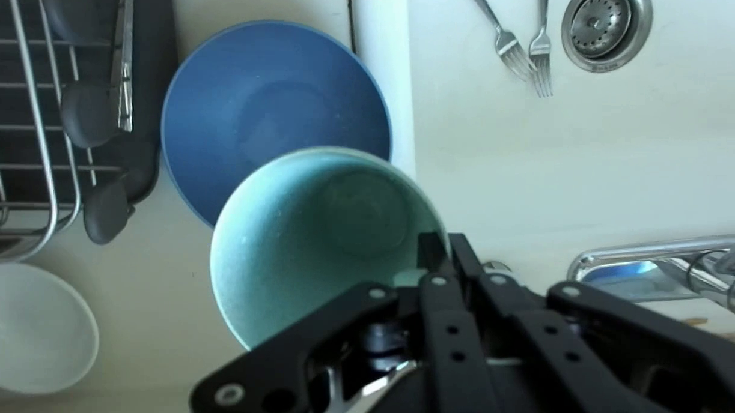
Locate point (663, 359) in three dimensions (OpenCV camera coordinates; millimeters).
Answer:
(67, 35, 100)

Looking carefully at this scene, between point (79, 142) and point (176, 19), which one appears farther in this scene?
point (176, 19)

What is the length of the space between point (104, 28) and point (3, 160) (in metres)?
0.129

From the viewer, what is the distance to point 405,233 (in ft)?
0.860

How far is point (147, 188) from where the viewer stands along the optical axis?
373 mm

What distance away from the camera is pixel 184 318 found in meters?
0.436

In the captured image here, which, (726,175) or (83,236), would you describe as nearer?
(83,236)

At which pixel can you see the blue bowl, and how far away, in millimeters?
(264, 83), 371 millimeters

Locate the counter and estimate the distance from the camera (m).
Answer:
(163,305), 0.432 m

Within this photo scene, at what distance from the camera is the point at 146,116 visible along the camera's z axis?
365mm

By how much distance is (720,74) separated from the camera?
0.573 meters

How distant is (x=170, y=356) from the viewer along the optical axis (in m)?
0.447

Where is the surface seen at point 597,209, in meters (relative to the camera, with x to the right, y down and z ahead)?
(0.316, 0.005, 0.608)

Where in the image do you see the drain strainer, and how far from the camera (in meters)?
(598, 23), 0.563 meters

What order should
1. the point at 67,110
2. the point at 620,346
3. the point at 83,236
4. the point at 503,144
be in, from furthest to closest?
the point at 503,144 > the point at 83,236 > the point at 67,110 > the point at 620,346

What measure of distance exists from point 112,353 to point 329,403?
0.434 meters

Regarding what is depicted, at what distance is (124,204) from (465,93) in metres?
0.409

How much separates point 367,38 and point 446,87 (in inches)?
8.66

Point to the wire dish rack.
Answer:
[87,117]

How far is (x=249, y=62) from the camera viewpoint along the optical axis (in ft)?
1.155

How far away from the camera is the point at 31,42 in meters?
0.310
